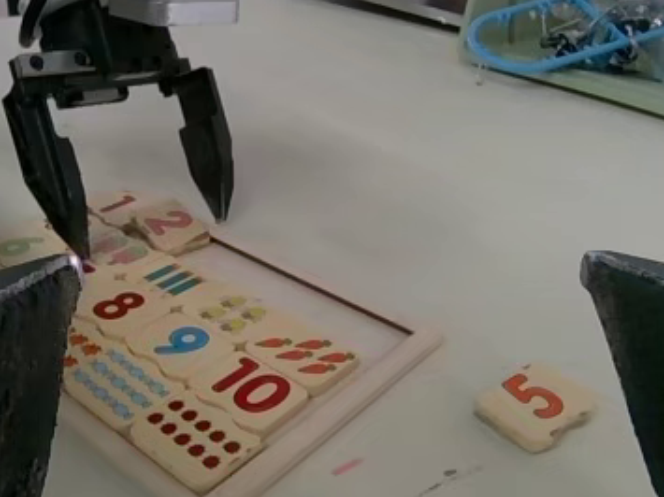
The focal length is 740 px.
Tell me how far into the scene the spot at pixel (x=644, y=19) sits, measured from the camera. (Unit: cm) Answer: 61.3 centimeters
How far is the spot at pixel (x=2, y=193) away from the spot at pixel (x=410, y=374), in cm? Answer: 24.9 centimeters
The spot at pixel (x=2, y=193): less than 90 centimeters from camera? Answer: yes
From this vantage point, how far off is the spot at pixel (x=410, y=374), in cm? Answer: 27.1 centimeters
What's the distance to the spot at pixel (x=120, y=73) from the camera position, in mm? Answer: 320 millimeters
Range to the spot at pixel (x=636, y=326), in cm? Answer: 9.4 centimeters
